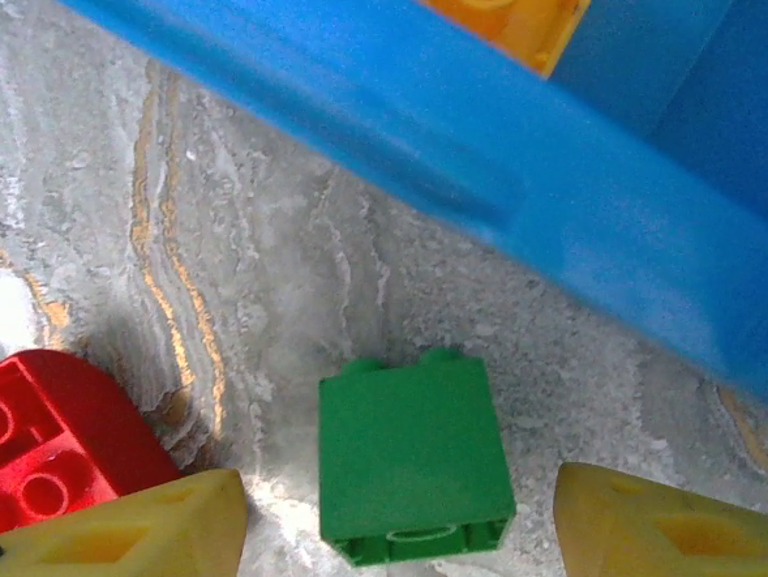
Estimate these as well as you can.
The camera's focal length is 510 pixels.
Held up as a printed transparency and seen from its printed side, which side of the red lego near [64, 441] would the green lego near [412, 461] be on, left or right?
Right.

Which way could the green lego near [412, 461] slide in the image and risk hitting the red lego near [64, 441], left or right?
Left.

